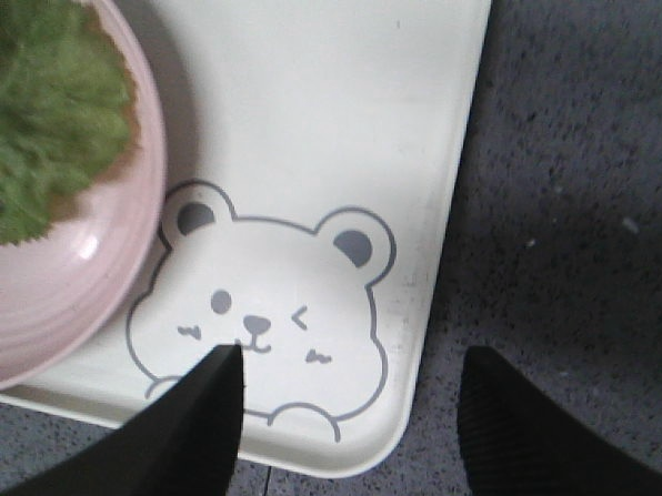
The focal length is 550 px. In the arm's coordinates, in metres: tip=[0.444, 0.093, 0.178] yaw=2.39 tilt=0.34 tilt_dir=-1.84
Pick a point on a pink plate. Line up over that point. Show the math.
Pink plate: pixel (64, 282)
Going straight down, the gripper lands at: (393, 303)
Offset right in the picture ~ -0.147 m
Offset up in the picture ~ 0.004 m
Picture right, in the arm's axes = (cos(yaw), sin(yaw)) = (cos(2.39), sin(2.39)) = (-0.731, 0.683)
Picture up, in the arm's axes = (-sin(yaw), cos(yaw)) = (-0.683, -0.731)
Move = offset right * picture right + offset up * picture up = -0.147 * (-0.731, 0.683) + 0.004 * (-0.683, -0.731) = (0.105, -0.103) m
New position = tip + move = (0.444, 0.093) + (0.105, -0.103) = (0.549, -0.010) m
Distance to move = sqrt(0.105**2 + (-0.103)**2) = 0.147 m
Lined up before moving (within 0.02 m)? 0.147 >= 0.02, so no
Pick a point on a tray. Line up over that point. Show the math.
Tray: pixel (314, 113)
Going straight down, the gripper lands at: (393, 303)
Offset right in the picture ~ -0.035 m
Offset up in the picture ~ 0.078 m
Picture right, in the arm's axes = (cos(yaw), sin(yaw)) = (cos(2.39), sin(2.39)) = (-0.731, 0.683)
Picture up, in the arm's axes = (-sin(yaw), cos(yaw)) = (-0.683, -0.731)
Move = offset right * picture right + offset up * picture up = -0.035 * (-0.731, 0.683) + 0.078 * (-0.683, -0.731) = (-0.028, -0.081) m
New position = tip + move = (0.444, 0.093) + (-0.028, -0.081) = (0.416, 0.012) m
Distance to move = sqrt((-0.028)**2 + (-0.081)**2) = 0.086 m
Lined up before moving (within 0.02 m)? 0.086 >= 0.02, so no
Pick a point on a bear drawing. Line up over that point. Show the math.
Bear drawing: pixel (274, 287)
Going straight down, the gripper lands at: (393, 303)
Offset right in the picture ~ -0.051 m
Offset up in the picture ~ 0.005 m
Picture right, in the arm's axes = (cos(yaw), sin(yaw)) = (cos(2.39), sin(2.39)) = (-0.731, 0.683)
Picture up, in the arm's axes = (-sin(yaw), cos(yaw)) = (-0.683, -0.731)
Move = offset right * picture right + offset up * picture up = -0.051 * (-0.731, 0.683) + 0.005 * (-0.683, -0.731) = (0.034, -0.038) m
New position = tip + move = (0.444, 0.093) + (0.034, -0.038) = (0.478, 0.055) m
Distance to move = sqrt(0.034**2 + (-0.038)**2) = 0.051 m
Lined up before moving (within 0.02 m)? 0.051 >= 0.02, so no
